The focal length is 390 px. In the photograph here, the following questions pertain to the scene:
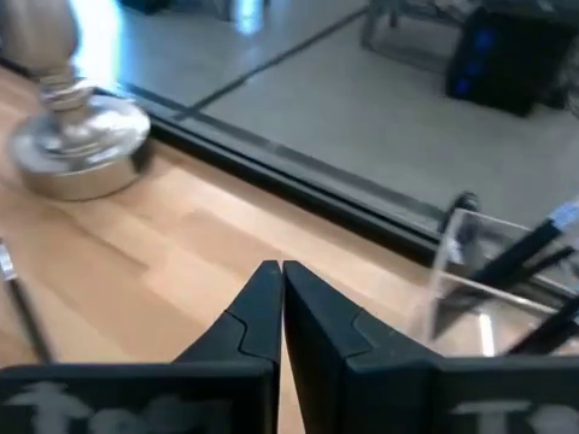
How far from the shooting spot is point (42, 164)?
317 millimetres

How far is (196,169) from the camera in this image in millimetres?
380

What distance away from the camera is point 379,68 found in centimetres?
256.6

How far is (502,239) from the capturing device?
9.50 inches

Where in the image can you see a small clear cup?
[493,283]

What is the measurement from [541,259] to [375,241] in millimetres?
124

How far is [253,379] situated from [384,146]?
1986 mm

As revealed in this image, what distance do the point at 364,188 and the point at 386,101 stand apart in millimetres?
792

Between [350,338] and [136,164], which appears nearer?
[350,338]

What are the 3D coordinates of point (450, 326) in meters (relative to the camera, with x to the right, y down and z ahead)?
(0.098, 0.067, 0.252)

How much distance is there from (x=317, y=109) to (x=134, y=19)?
1831mm

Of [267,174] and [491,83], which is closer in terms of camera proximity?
[267,174]

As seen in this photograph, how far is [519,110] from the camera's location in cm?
224.3

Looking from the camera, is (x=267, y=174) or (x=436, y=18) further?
(x=436, y=18)

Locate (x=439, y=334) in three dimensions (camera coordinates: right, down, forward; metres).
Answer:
(0.092, 0.073, 0.254)

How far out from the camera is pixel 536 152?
2.007m

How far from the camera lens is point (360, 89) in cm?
233.6

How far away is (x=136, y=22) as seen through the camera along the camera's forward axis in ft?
9.465
